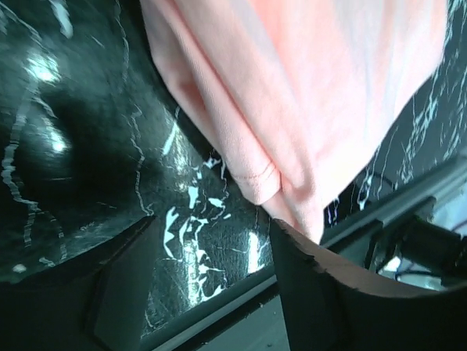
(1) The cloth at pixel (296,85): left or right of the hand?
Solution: From the hand's current position, the cloth at pixel (296,85) is to the right.
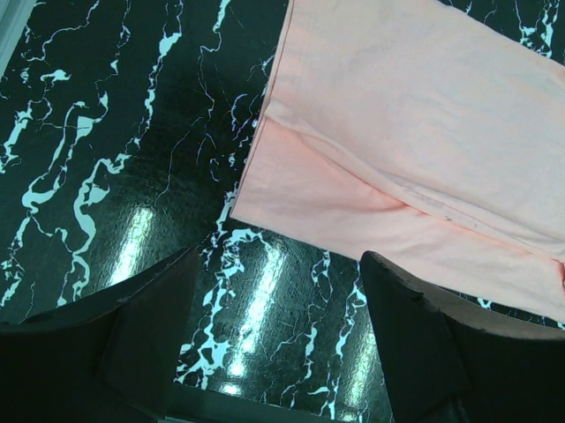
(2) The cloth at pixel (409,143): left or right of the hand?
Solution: From the hand's current position, the cloth at pixel (409,143) is to the right.
